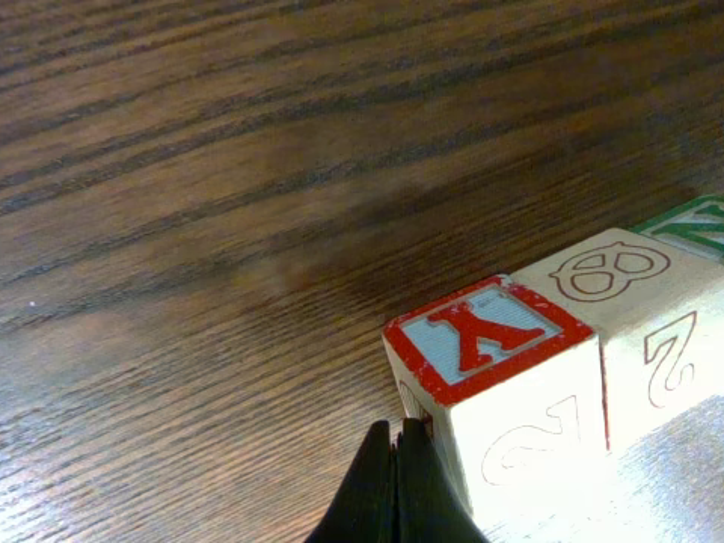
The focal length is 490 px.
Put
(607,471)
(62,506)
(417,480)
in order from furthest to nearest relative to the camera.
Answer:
(607,471)
(62,506)
(417,480)

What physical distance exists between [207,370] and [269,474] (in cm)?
2.9

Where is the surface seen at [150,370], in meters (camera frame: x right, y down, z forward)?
(-0.037, 0.017, 0.089)

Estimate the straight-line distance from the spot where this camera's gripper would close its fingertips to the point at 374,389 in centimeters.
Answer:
1.4

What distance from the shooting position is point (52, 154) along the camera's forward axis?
0.241ft

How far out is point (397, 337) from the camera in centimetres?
9.3

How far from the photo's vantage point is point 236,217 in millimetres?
84

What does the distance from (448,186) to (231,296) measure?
1.77 inches

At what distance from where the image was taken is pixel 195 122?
77 millimetres

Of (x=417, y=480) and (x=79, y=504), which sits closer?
(x=417, y=480)

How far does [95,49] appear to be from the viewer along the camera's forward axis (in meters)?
0.071

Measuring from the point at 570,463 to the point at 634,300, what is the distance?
0.032 metres

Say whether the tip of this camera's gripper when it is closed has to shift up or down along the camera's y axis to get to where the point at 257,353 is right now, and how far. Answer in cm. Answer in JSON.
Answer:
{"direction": "up", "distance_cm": 1.9}

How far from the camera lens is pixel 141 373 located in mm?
89

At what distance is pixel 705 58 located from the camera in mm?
101

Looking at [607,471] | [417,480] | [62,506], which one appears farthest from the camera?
[607,471]

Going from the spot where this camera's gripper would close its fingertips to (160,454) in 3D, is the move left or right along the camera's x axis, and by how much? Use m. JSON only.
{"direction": "left", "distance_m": 0.045}

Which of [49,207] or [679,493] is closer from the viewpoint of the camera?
[49,207]

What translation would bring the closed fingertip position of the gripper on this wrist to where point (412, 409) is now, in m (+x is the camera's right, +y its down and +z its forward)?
(0.003, -0.007, 0.000)

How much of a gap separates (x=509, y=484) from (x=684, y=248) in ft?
0.198

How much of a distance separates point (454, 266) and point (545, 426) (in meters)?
0.036

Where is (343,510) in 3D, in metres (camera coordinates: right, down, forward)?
(-0.002, 0.031, 0.064)

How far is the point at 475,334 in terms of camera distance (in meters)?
0.087

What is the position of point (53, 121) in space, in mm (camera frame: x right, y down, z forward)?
(-43, -21, 72)

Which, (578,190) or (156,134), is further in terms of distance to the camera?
(578,190)

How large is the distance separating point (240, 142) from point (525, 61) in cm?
5.4

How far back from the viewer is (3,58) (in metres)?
0.068
